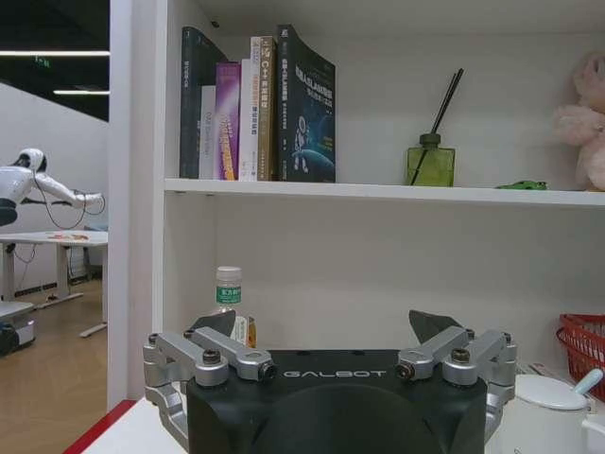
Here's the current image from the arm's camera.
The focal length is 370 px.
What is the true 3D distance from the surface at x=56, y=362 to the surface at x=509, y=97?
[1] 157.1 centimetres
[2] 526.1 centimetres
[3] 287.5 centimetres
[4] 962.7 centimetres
[3] 287.5 centimetres
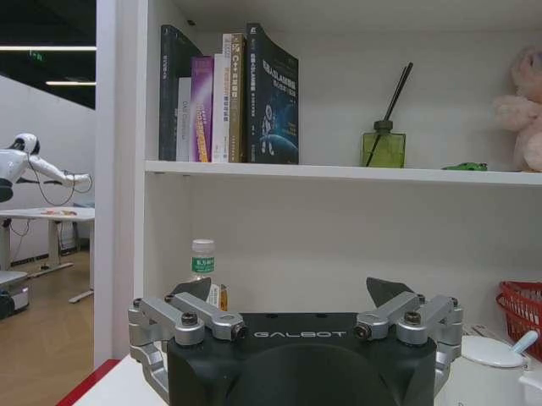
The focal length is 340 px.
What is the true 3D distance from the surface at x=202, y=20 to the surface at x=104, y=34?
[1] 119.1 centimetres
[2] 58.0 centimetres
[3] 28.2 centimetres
[3] 28.2 centimetres
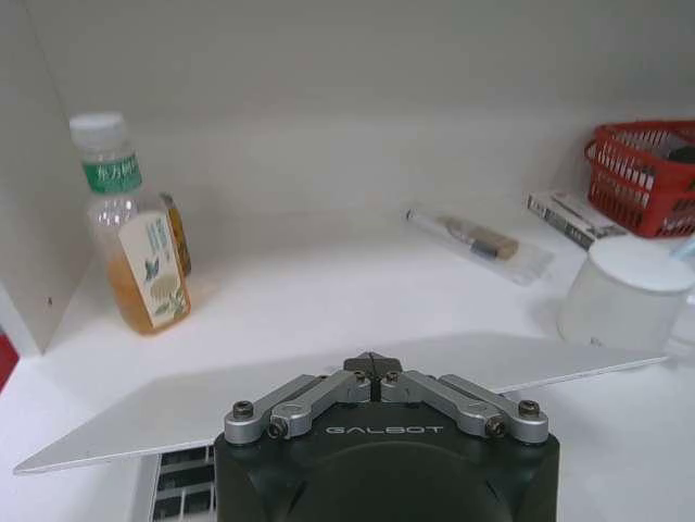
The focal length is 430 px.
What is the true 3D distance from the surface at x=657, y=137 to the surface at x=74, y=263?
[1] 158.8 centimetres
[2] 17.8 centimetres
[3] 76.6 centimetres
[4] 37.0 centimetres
[3] 76.6 centimetres
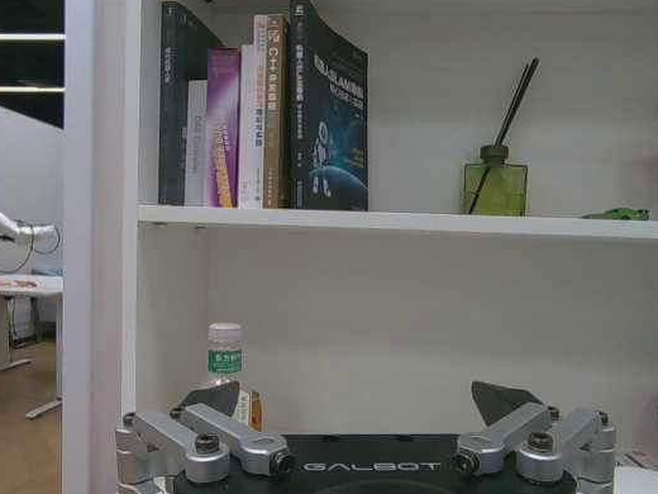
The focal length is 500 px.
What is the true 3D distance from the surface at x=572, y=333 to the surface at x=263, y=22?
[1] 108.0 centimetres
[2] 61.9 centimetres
[2] 61.9 centimetres
